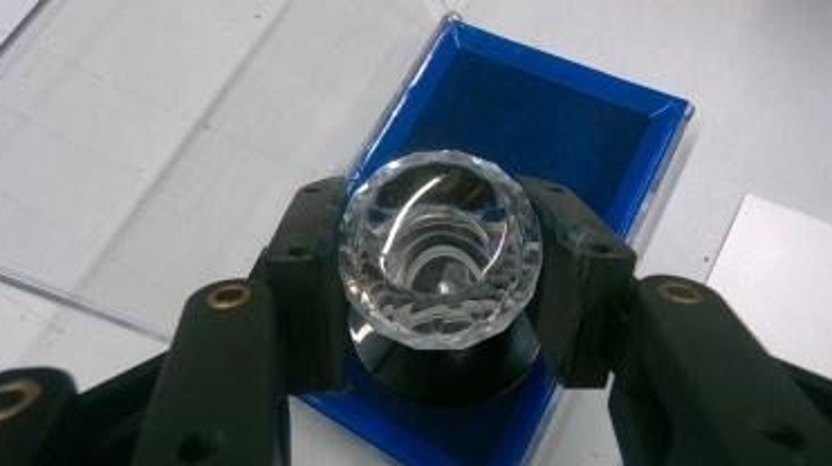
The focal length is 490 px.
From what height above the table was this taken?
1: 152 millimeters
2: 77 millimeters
1
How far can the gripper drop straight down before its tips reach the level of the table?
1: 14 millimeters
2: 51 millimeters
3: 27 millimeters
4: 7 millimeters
2
